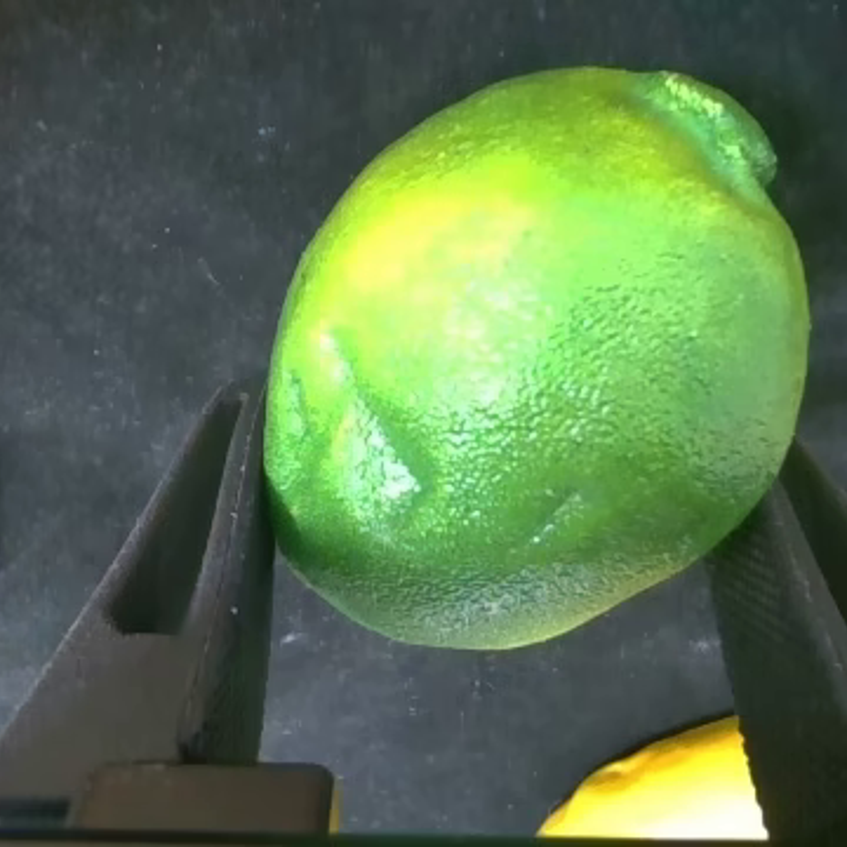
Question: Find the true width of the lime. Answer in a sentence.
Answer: A gripper closing on the lime needs an opening of about 0.065 meters.

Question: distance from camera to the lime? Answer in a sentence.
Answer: The estimated depth of the lime from the camera is 0.080 meters.

